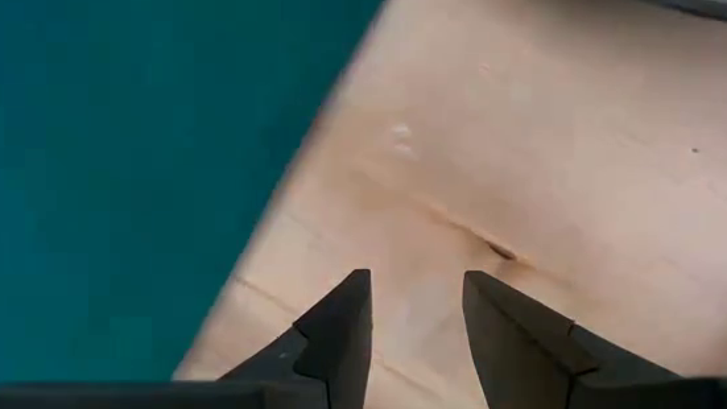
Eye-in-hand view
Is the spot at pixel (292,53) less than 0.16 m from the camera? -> yes
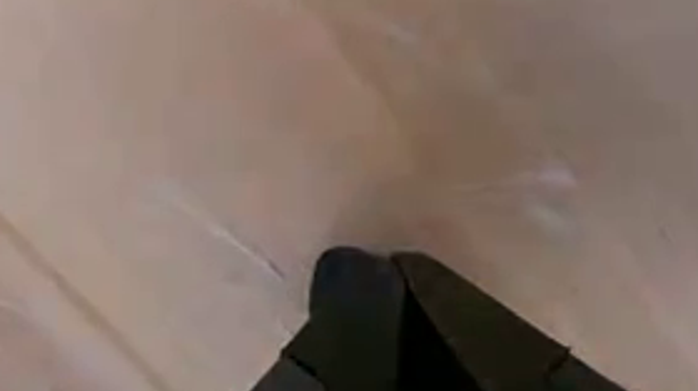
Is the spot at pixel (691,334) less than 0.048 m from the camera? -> no
